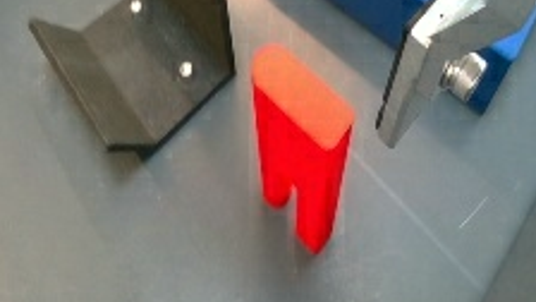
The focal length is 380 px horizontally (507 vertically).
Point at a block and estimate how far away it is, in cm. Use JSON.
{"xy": [302, 125], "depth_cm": 16.6}
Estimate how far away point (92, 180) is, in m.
0.267
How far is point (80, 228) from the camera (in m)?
0.252
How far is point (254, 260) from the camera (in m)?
0.241
